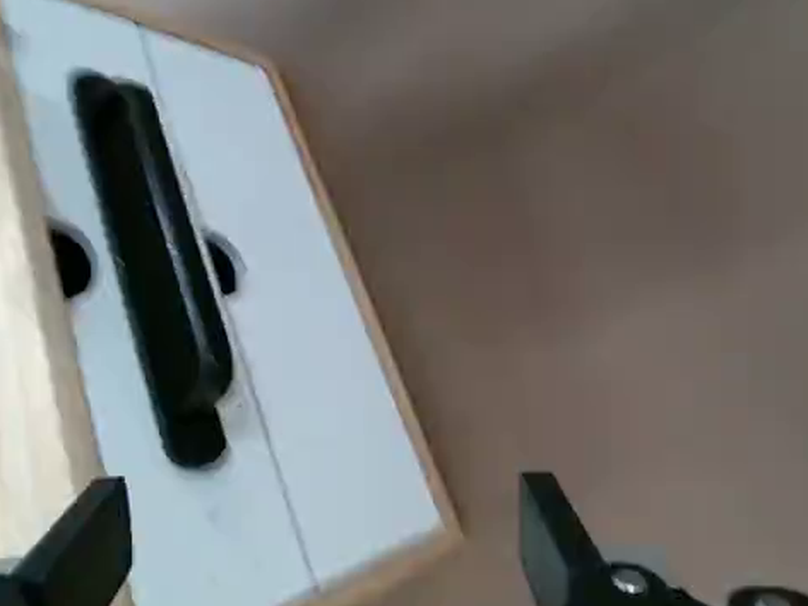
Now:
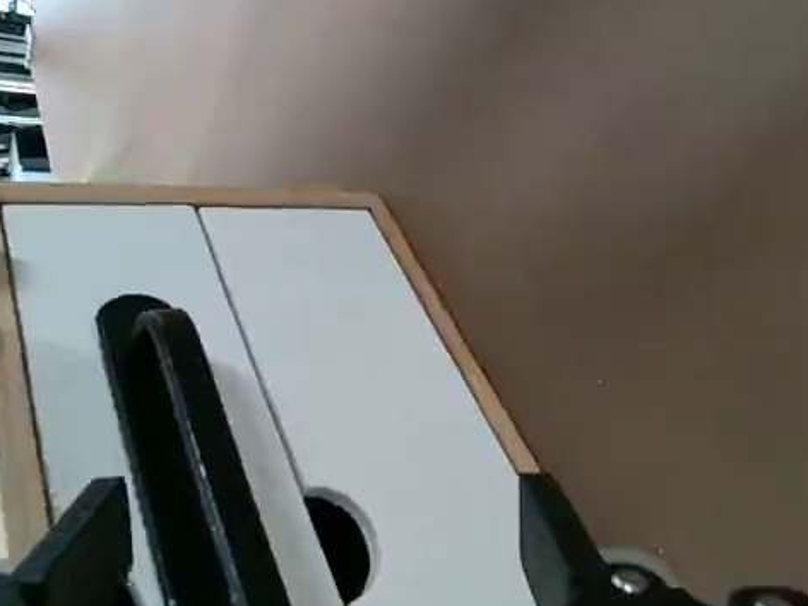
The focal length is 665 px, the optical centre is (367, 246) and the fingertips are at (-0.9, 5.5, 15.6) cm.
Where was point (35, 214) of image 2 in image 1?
out of view
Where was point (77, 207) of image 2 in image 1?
[58, 1]
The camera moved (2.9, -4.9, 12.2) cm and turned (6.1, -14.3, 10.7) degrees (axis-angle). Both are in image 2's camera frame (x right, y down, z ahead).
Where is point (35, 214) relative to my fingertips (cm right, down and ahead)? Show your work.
In image 1: out of view, so can't triangulate
Depth by eye ~ 26.6 cm
Right of the camera = (x - centre x) * depth / focal length = (35 - 367) * 26.6 / 665 = -13.3 cm
Down from the camera = (y - centre y) * depth / focal length = (214 - 246) * 26.6 / 665 = -1.3 cm
Offset = (right, down, depth) - fingertips = (-13.3, -1.3, 26.6) - (-0.9, 5.5, 15.6) = (-12.4, -6.8, 11.0) cm
Between the fingers? no
